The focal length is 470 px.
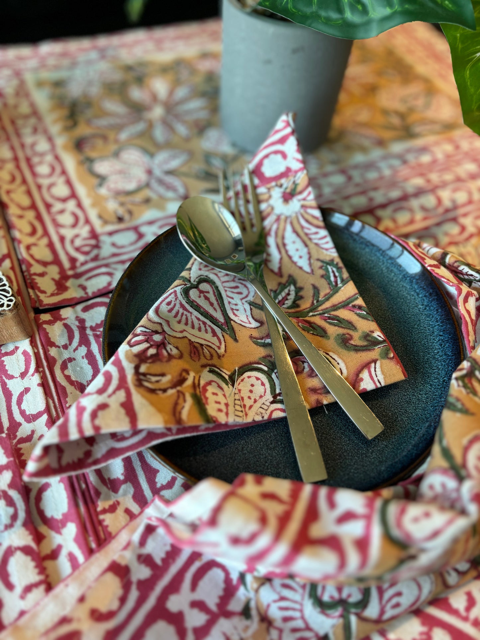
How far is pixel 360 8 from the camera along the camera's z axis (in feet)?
0.99

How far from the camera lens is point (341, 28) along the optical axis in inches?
12.0

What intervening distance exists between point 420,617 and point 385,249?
0.76 ft

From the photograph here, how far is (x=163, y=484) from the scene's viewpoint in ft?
0.89

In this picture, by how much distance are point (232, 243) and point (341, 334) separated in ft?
0.35

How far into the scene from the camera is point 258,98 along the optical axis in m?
0.44

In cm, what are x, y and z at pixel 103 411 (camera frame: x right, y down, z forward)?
(-7, 4, 23)

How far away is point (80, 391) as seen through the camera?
0.31 meters

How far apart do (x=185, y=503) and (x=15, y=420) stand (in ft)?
0.46

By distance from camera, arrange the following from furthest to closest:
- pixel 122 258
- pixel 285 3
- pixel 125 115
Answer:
pixel 125 115 → pixel 122 258 → pixel 285 3

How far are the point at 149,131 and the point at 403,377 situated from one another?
1.26 feet

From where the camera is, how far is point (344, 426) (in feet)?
0.87

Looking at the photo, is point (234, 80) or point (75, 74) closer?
point (234, 80)

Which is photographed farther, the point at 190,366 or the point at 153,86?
the point at 153,86

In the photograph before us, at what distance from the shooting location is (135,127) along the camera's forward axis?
0.51 meters

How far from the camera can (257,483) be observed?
0.21m

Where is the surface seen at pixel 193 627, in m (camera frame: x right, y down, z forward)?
(-0.02, 0.14, 0.22)

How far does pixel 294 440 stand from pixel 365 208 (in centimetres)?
28

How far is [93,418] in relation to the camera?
0.74 ft

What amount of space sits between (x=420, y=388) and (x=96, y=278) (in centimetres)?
25

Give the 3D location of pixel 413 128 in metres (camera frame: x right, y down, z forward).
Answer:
(0.20, -0.22, 0.54)

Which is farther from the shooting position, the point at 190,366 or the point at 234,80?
the point at 234,80

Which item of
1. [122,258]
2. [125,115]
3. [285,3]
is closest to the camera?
[285,3]
